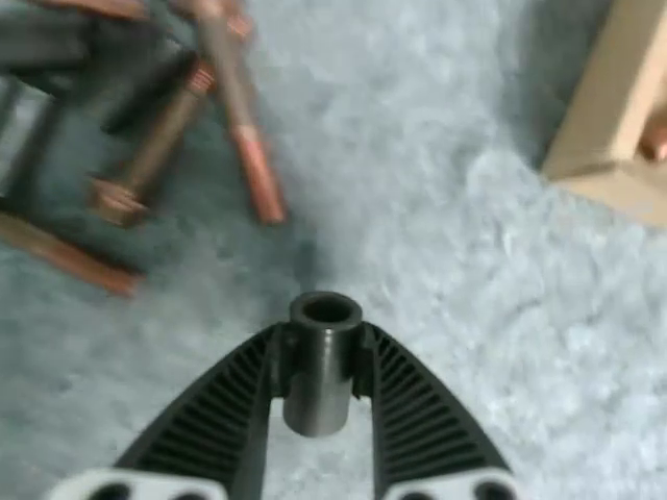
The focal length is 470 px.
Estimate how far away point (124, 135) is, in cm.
14.8
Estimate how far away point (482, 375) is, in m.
0.149
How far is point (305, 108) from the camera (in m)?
0.147
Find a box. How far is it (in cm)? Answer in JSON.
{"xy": [596, 160], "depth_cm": 11.3}
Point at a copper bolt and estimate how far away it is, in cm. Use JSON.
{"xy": [117, 197], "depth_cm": 13.5}
